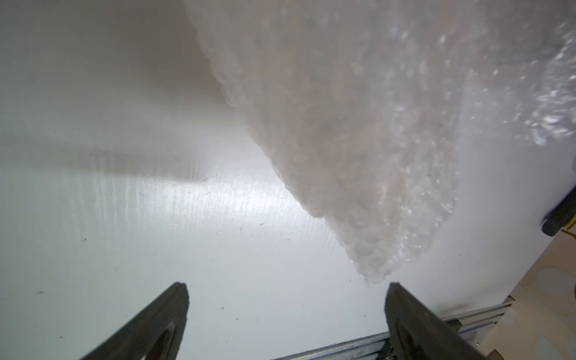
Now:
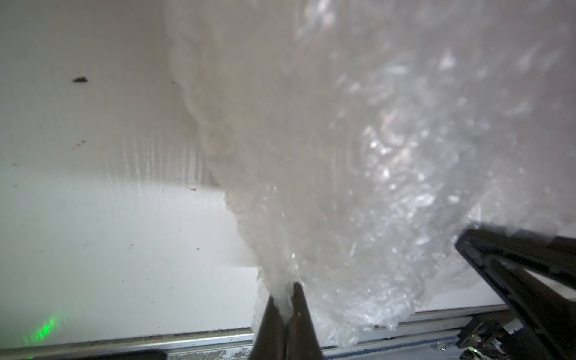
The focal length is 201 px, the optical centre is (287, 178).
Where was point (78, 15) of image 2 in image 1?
out of view
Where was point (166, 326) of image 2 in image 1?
out of view
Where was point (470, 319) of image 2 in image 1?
[384, 341]
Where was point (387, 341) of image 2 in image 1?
out of view
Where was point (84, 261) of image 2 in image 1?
out of view
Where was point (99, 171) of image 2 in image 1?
out of view
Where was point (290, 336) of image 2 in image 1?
on the gripper
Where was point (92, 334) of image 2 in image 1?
out of view
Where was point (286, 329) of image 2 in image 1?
on the gripper
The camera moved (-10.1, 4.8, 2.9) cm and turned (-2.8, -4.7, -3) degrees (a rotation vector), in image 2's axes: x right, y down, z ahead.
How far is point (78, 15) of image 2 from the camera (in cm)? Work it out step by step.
Match in image 1: out of view, so can't triangulate
Depth by eye ≈ 7.7 cm
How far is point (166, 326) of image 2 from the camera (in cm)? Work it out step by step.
Match in image 1: out of view, so can't triangulate
Depth by eye ≈ 16.7 cm
